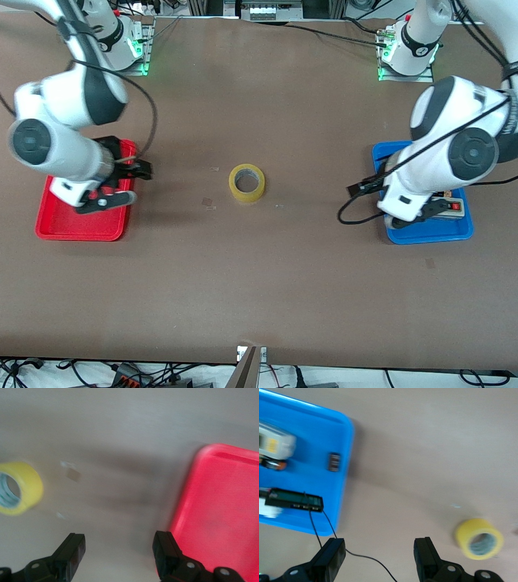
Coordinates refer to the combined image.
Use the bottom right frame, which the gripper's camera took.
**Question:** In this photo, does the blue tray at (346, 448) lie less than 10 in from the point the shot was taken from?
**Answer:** no

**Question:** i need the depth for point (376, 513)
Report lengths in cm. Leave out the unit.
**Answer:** 45

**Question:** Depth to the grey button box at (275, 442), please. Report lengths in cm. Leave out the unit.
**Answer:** 33

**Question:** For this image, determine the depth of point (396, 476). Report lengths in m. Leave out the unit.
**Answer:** 0.41

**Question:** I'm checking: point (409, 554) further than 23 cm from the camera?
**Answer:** yes

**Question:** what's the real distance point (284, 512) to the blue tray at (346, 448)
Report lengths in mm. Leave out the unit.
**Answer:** 271

